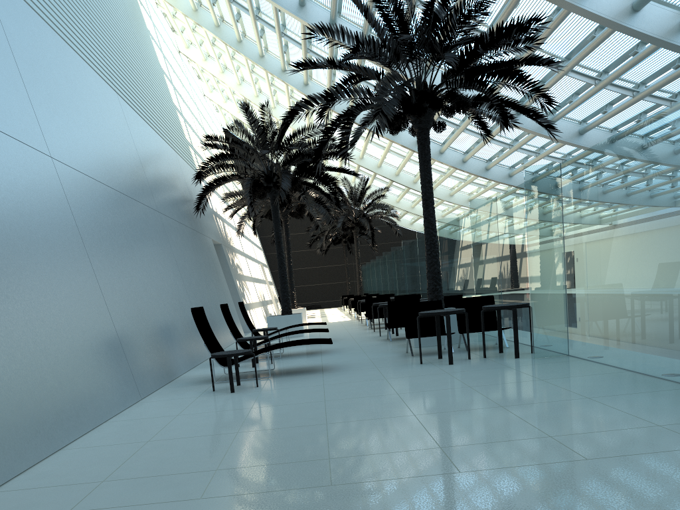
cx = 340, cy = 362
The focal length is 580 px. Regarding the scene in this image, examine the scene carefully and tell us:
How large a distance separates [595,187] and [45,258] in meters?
6.38

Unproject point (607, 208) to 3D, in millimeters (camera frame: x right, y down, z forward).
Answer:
(3121, -1793, 6745)

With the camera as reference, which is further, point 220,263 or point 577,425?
point 220,263

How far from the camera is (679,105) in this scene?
5306 millimetres

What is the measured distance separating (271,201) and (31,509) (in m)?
14.1

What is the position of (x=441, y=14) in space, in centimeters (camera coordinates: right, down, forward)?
(185, -636, 1059)

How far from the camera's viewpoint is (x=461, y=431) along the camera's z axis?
4637 millimetres

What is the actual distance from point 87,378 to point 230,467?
292 centimetres

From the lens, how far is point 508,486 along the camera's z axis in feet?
11.0

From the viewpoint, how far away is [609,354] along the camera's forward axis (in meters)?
7.02

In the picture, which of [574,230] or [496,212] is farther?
[496,212]

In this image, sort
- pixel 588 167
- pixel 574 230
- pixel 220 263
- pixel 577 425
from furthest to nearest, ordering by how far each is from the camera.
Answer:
pixel 220 263
pixel 574 230
pixel 588 167
pixel 577 425

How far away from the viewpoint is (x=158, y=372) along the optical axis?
882 centimetres

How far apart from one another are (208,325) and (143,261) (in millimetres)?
1817

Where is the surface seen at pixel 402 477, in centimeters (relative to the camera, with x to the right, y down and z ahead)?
(39, 73, 368)

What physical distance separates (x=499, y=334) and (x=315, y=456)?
18.3 feet

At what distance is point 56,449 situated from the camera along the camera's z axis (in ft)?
17.1

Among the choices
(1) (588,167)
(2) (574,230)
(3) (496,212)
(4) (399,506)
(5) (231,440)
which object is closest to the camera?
(4) (399,506)

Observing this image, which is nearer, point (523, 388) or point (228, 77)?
point (523, 388)

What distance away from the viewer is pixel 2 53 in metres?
6.86

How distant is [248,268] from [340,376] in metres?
19.4

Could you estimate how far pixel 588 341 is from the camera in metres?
7.55

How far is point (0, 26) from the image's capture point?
7.06 metres
